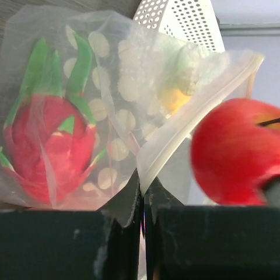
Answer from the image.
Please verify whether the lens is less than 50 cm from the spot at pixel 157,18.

yep

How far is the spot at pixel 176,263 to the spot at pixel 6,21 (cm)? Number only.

29.0

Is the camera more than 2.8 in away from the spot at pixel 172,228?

nope

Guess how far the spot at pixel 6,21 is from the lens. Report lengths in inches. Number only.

9.5

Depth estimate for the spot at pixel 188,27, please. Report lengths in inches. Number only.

19.3

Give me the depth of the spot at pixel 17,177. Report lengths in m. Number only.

0.250

